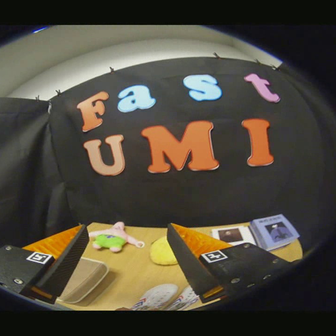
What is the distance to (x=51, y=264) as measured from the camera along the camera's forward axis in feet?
0.155

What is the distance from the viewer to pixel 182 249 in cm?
10.3

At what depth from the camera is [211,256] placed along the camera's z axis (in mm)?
79

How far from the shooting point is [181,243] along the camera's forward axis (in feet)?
0.353
